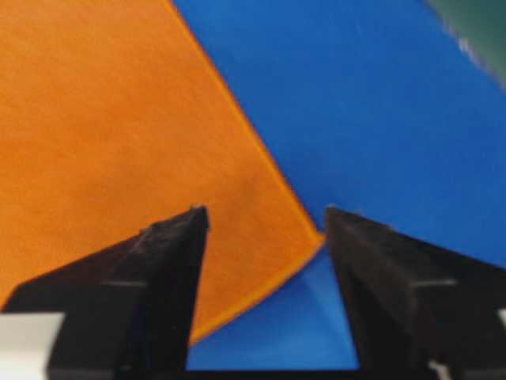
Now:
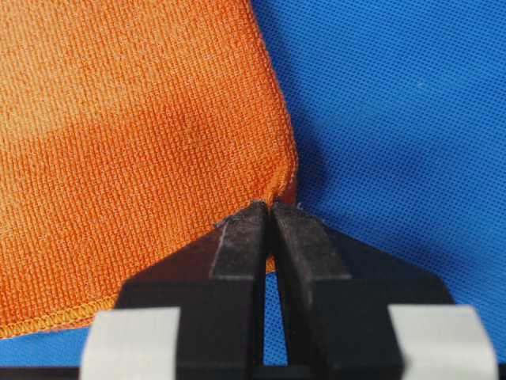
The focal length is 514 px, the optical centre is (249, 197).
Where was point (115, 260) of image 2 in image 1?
out of view
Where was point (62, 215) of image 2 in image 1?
out of view
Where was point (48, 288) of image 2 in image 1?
out of view
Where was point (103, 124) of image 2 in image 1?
out of view
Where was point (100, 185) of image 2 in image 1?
out of view
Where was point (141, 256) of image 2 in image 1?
out of view
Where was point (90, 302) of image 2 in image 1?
out of view
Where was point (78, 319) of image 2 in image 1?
out of view
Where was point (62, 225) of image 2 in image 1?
out of view
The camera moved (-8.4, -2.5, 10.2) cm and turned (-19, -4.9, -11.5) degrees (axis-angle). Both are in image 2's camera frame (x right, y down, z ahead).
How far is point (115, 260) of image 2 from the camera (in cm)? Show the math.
Same point in image 1: out of view, so can't triangulate
Depth: about 18.2 cm
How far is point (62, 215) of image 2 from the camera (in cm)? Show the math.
Same point in image 1: out of view, so can't triangulate
Depth: about 18.3 cm
